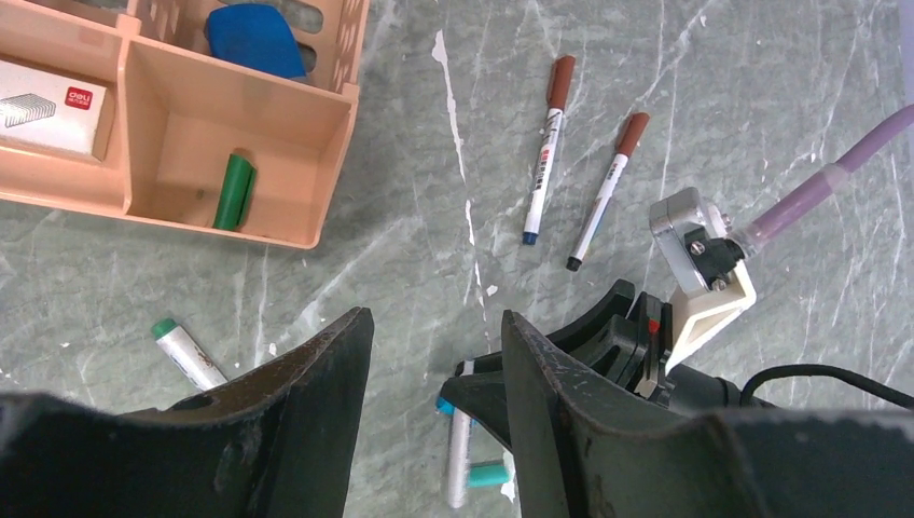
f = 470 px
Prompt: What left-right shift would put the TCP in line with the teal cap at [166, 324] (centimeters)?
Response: About 14.4 cm to the left, I think.

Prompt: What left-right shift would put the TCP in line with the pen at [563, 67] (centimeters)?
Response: About 8.2 cm to the right, I think.

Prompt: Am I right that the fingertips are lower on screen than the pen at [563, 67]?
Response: Yes.

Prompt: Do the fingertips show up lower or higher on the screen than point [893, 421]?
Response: In the picture, the fingertips appear higher than point [893, 421].

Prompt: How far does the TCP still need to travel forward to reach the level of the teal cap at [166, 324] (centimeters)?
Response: Looks like 4.3 cm.

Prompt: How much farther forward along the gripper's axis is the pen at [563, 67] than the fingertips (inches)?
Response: Roughly 9.5 in.

